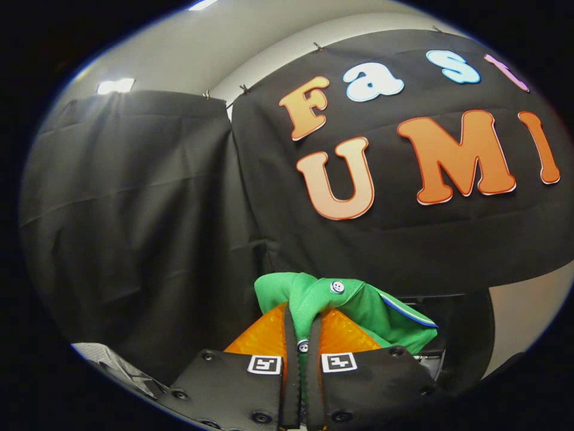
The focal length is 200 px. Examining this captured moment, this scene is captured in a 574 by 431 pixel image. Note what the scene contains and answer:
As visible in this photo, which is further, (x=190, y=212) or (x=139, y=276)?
(x=190, y=212)

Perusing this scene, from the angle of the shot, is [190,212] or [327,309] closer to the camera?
[327,309]

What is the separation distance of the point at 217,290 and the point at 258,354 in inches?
32.75

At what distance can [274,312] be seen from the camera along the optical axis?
11.8 cm

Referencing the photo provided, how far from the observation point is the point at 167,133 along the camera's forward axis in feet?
2.559

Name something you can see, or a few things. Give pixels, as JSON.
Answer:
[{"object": "pale wall", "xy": [524, 311]}]

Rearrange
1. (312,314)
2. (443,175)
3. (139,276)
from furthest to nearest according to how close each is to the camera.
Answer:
(139,276) → (443,175) → (312,314)

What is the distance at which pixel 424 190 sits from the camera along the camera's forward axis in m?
0.523

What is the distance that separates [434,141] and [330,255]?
0.675 metres

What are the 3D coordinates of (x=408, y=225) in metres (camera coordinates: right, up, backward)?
(0.414, -0.038, -0.582)

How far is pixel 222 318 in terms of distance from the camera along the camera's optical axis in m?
0.747

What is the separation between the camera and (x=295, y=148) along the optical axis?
0.892m

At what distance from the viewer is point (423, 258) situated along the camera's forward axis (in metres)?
0.549

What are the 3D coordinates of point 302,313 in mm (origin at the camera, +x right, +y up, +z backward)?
(9, -73, -113)

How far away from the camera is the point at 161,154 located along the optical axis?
0.754m

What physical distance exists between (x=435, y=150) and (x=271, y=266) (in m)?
0.912

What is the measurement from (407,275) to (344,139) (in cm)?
65.3

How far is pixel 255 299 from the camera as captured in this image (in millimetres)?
861
